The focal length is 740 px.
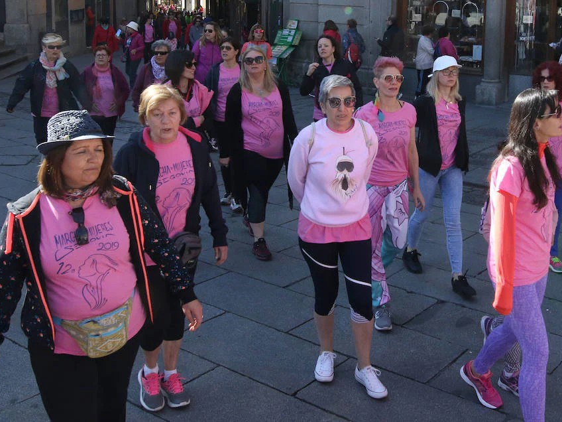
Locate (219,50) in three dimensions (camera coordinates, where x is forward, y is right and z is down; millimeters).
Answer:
(10970, -914, -2361)

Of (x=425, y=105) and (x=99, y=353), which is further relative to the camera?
(x=425, y=105)

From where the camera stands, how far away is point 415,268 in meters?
5.95

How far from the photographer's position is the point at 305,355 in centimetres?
453

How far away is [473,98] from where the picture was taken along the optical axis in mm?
14657

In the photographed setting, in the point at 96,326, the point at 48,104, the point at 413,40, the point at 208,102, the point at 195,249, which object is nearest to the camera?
the point at 96,326

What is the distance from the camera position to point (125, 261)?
2.93 meters

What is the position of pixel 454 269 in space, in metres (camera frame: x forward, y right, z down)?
(5.48, 1.28, 0.43)

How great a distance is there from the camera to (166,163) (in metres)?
3.88

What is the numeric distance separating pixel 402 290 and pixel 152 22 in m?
18.9

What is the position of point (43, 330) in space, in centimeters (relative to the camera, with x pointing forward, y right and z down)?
(275, -88, 44)

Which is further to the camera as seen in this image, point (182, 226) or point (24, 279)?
point (182, 226)

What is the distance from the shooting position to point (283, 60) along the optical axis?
17.5 metres

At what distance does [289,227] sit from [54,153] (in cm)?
454

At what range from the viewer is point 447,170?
552 cm

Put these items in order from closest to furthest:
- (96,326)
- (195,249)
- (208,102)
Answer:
(96,326) → (195,249) → (208,102)

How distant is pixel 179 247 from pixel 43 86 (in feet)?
15.9

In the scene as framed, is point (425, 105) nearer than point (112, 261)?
No

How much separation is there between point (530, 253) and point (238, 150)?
10.8 ft

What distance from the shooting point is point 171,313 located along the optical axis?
3.82 meters

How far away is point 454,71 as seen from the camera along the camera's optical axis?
5400mm

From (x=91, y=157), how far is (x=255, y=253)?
3.60 m

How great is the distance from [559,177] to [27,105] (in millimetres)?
12949
